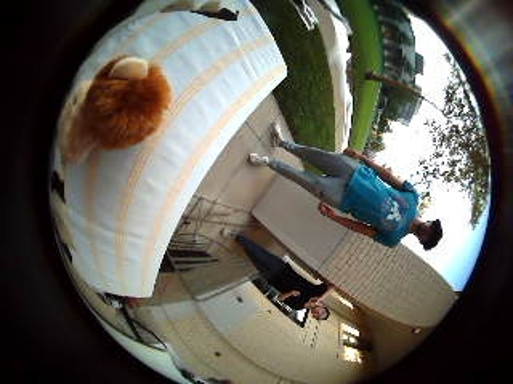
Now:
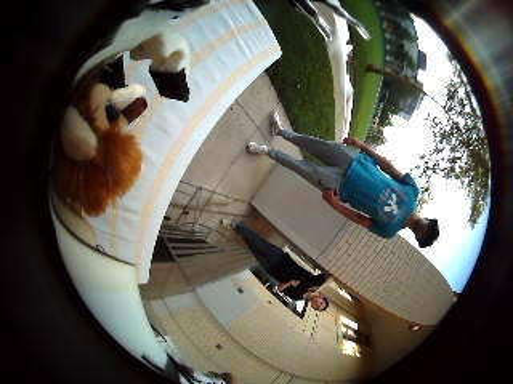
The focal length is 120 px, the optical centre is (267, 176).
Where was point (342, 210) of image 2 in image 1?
[343, 221]
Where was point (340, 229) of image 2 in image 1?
[342, 239]
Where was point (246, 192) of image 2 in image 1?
[246, 203]
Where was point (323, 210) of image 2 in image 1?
[324, 221]
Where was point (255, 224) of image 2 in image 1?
[256, 234]
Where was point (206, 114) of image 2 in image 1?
[211, 142]
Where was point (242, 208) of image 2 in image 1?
[243, 218]
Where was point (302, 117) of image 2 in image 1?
[302, 128]
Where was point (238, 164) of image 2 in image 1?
[239, 174]
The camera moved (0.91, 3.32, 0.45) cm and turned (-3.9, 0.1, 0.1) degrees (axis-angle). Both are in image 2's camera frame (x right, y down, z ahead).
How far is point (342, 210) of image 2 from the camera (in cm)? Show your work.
Match in image 1: (343, 221)
Lens distortion: too large to triangulate
Estimated depth ~ 73.7 cm
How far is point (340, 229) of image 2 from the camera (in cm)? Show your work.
Match in image 1: (342, 239)
Lens distortion: too large to triangulate
Estimated depth ~ 108.5 cm
